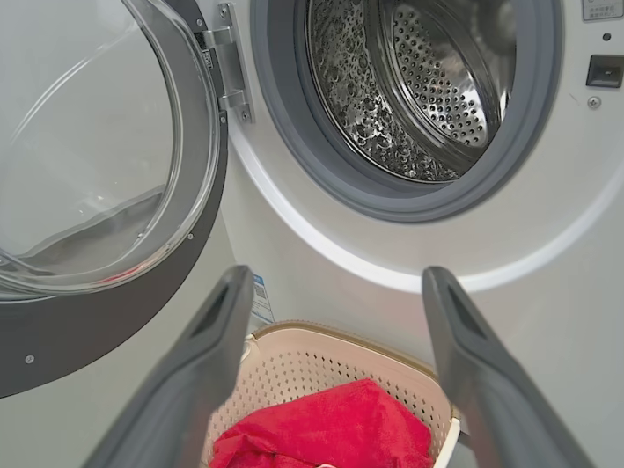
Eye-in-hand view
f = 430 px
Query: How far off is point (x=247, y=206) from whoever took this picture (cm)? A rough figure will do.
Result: ~59 centimetres
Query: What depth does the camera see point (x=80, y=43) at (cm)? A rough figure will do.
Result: ~35 centimetres
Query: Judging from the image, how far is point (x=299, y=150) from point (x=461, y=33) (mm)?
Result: ~313 millimetres
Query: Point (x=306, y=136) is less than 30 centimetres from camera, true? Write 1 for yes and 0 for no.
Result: 0
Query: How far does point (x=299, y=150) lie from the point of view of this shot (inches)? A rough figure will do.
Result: ~20 inches
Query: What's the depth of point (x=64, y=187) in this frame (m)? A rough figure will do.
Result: ~0.35 metres
